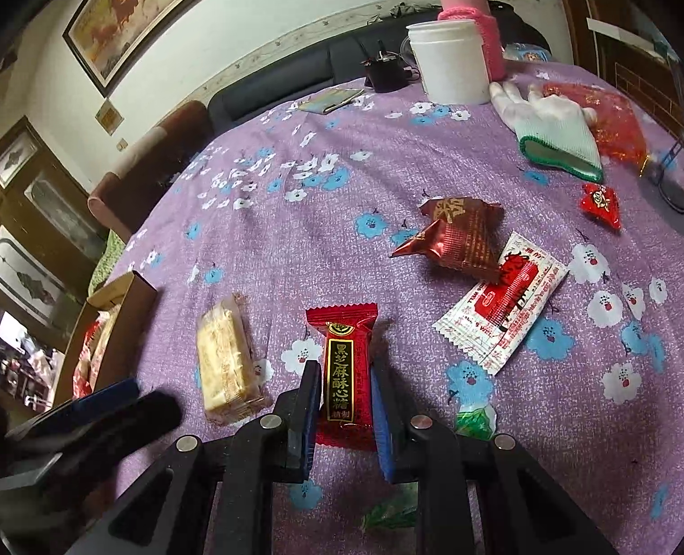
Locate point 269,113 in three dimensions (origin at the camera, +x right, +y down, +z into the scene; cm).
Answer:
(-16.0, -36.8, 52.4)

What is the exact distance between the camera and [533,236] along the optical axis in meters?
0.130

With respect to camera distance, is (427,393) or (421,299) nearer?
(427,393)

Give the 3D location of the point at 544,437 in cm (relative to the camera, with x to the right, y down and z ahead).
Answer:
(8.4, 6.4, 7.7)

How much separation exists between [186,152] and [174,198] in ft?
4.014

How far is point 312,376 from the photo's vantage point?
0.346ft

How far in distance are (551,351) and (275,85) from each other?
5.082ft

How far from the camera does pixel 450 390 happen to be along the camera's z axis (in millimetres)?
108

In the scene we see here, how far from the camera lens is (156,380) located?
18.5 cm

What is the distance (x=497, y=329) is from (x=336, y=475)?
99 mm

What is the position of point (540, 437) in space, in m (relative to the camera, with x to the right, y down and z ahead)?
(0.082, 0.064, 0.078)

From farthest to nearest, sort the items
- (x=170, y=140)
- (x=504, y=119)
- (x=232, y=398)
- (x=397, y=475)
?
(x=170, y=140) > (x=504, y=119) > (x=232, y=398) > (x=397, y=475)

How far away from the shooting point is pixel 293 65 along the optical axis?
1.086 m

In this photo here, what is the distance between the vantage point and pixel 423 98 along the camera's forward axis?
289mm

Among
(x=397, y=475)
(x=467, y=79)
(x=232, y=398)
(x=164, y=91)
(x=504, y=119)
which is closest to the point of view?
(x=397, y=475)

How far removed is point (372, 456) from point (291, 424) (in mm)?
51

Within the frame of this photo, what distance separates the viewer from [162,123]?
1.210m

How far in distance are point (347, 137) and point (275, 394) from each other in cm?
26.6

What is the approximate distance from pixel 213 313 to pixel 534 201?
0.751ft

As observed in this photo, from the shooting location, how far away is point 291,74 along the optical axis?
110.8 cm

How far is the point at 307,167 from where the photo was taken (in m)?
0.269

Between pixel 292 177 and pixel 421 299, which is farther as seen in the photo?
pixel 292 177

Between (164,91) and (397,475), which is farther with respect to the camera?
(164,91)
